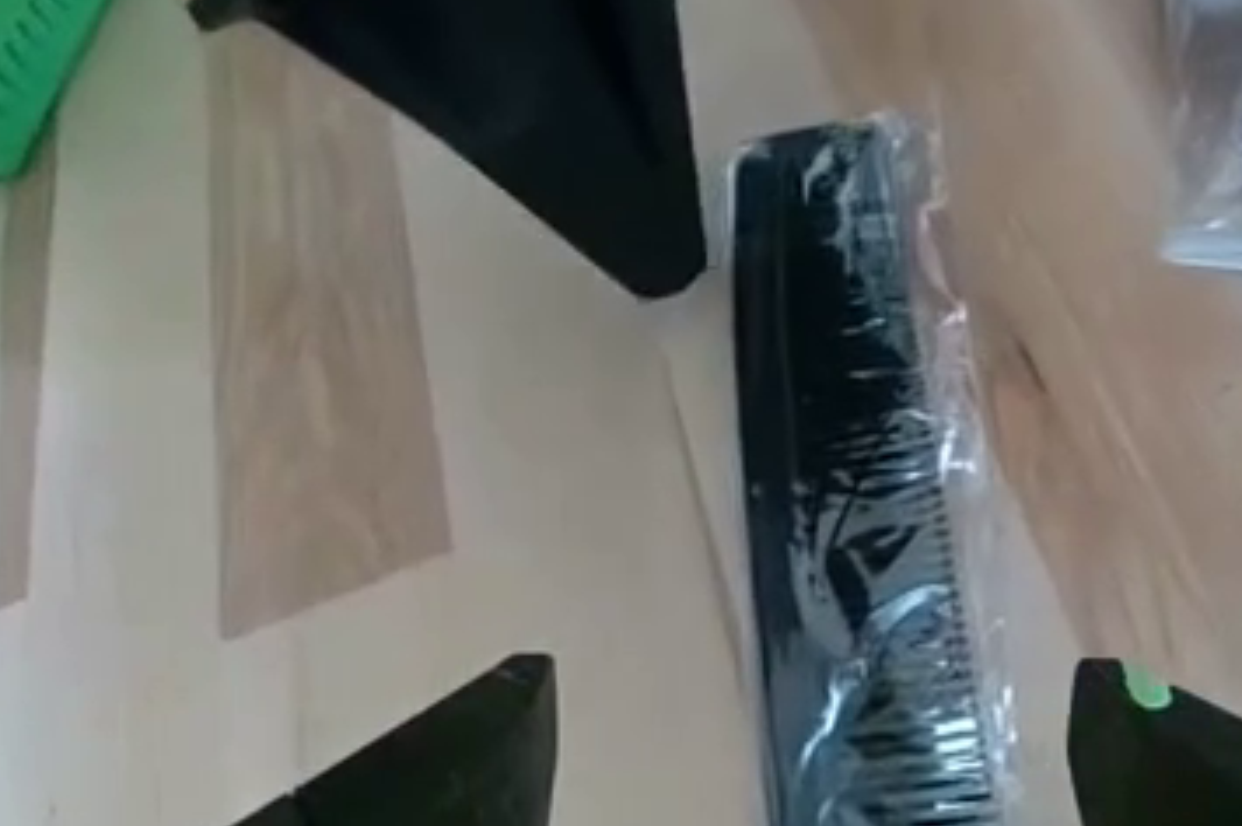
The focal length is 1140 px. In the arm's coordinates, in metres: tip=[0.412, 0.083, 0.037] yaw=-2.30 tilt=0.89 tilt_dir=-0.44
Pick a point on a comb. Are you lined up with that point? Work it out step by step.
Comb: at (865, 645)
Where the gripper would land if lowered straight down: (909, 810)
Offset right in the image ≈ -0.004 m
Offset up in the image ≈ 0.024 m
Image right, in the arm's axes = (cos(yaw), sin(yaw)) = (cos(-2.30), sin(-2.30)) = (-0.666, -0.746)
Image up, in the arm's axes = (-sin(yaw), cos(yaw)) = (0.746, -0.666)
Move = offset right × image right + offset up × image up = -0.004 × (-0.666, -0.746) + 0.024 × (0.746, -0.666) = (0.021, -0.013) m
New position = tip + move = (0.412, 0.083) + (0.021, -0.013) = (0.433, 0.070) m
Distance to move = √(0.021² + (-0.013)²) = 0.025 m
Lined up (within 0.02 m)? 0.025 ≥ 0.02, so no
